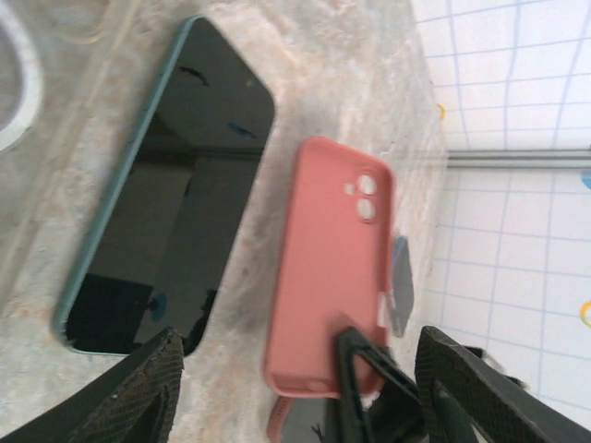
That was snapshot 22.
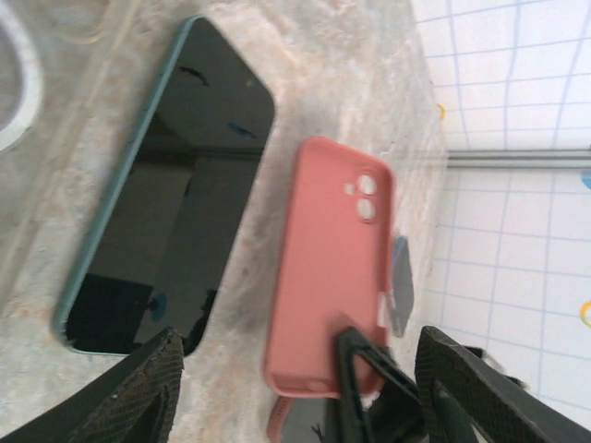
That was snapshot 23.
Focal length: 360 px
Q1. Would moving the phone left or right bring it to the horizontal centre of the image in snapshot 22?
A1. Right.

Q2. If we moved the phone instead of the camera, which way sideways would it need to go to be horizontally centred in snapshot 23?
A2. Right.

